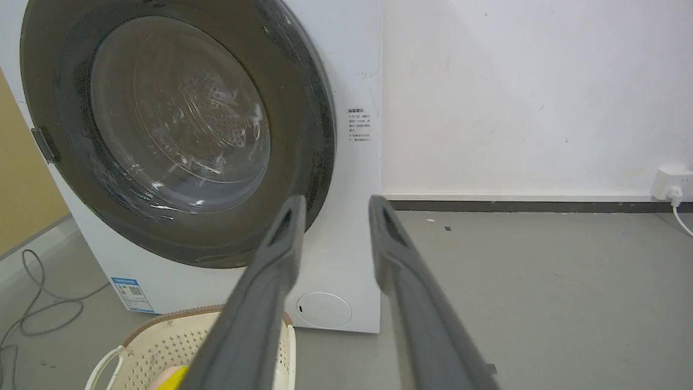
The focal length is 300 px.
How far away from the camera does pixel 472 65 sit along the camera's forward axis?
81.4cm

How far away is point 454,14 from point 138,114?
2.522ft

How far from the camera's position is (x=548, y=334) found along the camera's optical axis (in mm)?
633

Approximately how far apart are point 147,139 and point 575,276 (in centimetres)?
102.4

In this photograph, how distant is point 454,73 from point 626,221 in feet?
2.41

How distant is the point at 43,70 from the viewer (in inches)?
15.03

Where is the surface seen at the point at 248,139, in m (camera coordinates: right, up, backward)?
(-0.161, 0.091, -0.477)

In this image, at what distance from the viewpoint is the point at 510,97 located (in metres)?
0.85

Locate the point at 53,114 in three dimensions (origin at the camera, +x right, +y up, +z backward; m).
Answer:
(-0.456, 0.125, -0.416)

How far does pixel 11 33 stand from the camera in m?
0.38

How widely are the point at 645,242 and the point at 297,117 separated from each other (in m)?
1.08

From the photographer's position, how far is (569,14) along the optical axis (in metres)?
0.73

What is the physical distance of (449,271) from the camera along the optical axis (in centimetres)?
81.0

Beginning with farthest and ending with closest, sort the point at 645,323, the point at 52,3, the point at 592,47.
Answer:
the point at 592,47, the point at 645,323, the point at 52,3

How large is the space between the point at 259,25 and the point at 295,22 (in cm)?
4.3

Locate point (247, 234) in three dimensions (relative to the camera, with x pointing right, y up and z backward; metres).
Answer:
(-0.165, -0.065, -0.483)

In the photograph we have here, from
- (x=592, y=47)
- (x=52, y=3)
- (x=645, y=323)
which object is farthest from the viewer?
(x=592, y=47)

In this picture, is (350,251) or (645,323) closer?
(350,251)

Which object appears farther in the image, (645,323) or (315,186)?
(645,323)

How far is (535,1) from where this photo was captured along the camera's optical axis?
0.73 m

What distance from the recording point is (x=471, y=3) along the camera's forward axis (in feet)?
2.43

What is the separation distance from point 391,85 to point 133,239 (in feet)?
2.42

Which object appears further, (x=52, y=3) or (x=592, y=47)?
(x=592, y=47)
